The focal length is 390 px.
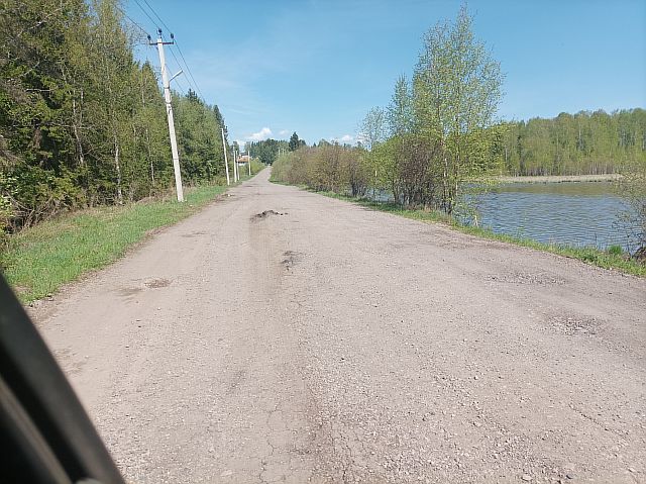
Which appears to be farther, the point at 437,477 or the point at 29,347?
the point at 437,477

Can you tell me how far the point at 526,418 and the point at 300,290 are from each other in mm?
3789

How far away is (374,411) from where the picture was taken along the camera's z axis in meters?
3.08

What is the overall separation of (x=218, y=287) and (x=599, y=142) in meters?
89.7

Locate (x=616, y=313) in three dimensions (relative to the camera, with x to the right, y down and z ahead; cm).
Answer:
(376, 92, 503)

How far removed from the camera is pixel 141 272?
759 centimetres

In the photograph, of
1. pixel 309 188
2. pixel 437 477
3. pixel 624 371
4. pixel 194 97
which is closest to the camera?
pixel 437 477

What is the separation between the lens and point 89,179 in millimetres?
20312

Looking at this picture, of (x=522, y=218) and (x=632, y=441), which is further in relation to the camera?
(x=522, y=218)

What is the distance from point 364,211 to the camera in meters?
19.5

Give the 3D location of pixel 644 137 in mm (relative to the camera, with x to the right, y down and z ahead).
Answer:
(58116, -18794, 71000)

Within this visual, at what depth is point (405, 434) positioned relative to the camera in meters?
2.81

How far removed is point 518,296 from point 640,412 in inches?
114

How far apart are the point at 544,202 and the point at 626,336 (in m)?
28.3

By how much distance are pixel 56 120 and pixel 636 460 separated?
21.3 meters

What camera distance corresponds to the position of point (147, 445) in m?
2.74

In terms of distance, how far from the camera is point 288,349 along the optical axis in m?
4.18

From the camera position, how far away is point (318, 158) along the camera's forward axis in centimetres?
4088

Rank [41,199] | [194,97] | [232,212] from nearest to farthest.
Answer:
[41,199], [232,212], [194,97]

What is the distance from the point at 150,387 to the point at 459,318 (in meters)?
3.55

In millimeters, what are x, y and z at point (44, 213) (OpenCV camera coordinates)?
(-10189, -1036, 14391)

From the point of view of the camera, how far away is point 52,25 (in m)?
16.6

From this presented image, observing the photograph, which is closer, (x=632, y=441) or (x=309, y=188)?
(x=632, y=441)
